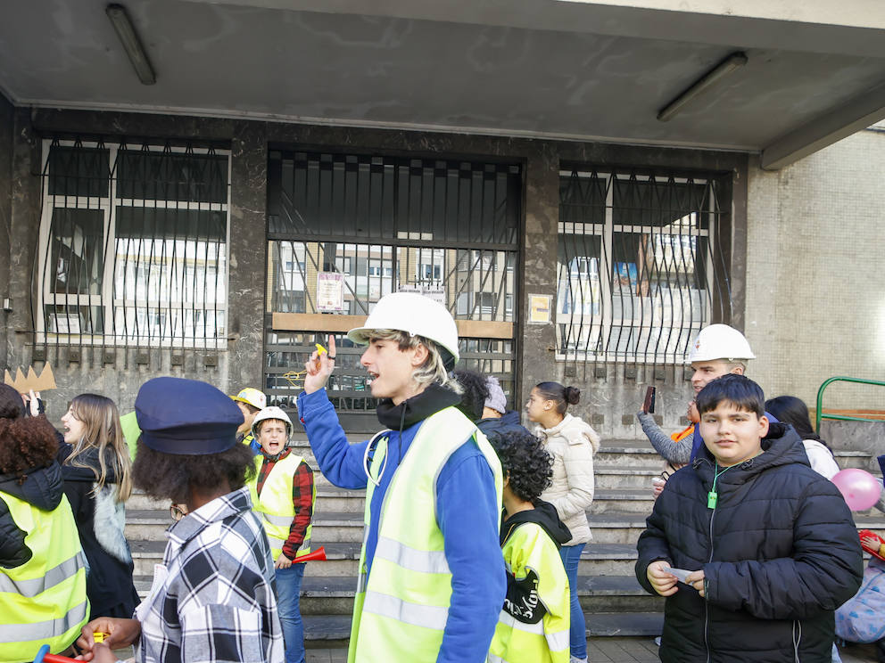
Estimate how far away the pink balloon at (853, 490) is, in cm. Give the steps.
Edge pixels: (842, 469), (868, 509)
Physical size ≈ 30.8 cm
Size in the image = √((868 − 842)² + (509 − 469)²) = 48 px
Focal length ≈ 660 px
Depth = focal length × physical size / size in the image = 660 × 30.8 / 48 = 423.5 cm
